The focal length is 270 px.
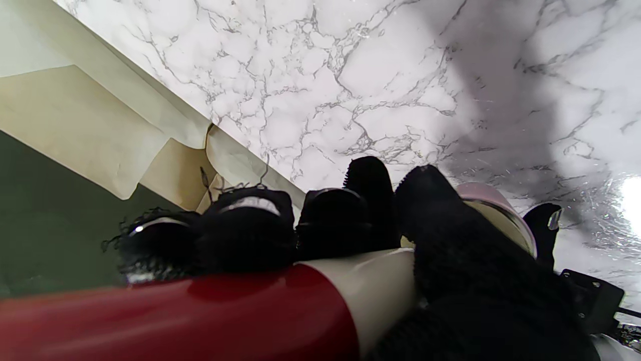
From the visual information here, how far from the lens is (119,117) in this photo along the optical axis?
486mm

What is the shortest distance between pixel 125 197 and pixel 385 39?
492 mm

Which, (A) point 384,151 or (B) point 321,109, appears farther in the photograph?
(A) point 384,151

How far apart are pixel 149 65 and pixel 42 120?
0.188m

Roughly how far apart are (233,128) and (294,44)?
222 mm

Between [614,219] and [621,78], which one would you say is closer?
[621,78]

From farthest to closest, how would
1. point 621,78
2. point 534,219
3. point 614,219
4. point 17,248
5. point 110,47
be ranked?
point 110,47 > point 17,248 > point 614,219 > point 621,78 > point 534,219

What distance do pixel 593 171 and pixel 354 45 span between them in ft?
0.950

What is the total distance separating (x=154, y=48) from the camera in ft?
1.188

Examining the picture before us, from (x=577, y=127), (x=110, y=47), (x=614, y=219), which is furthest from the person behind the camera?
(x=110, y=47)

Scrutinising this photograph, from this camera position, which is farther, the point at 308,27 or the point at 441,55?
the point at 308,27

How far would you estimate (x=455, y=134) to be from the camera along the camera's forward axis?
0.313 m

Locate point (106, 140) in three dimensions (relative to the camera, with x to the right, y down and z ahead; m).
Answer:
(-0.358, -0.075, 0.470)

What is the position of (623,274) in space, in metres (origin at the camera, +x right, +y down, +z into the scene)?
(0.511, 0.148, 0.440)

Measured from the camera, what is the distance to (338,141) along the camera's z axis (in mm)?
399

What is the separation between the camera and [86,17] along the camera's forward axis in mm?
352

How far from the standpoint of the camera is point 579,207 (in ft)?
1.132

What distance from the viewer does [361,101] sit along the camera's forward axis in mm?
319

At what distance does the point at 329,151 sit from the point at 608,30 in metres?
0.309

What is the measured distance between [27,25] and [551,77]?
2.139ft

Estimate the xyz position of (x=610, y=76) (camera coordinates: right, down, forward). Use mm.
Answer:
(233, -84, 210)

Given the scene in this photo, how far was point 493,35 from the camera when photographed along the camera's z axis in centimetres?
21.4

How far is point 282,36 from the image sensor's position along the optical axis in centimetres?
28.1
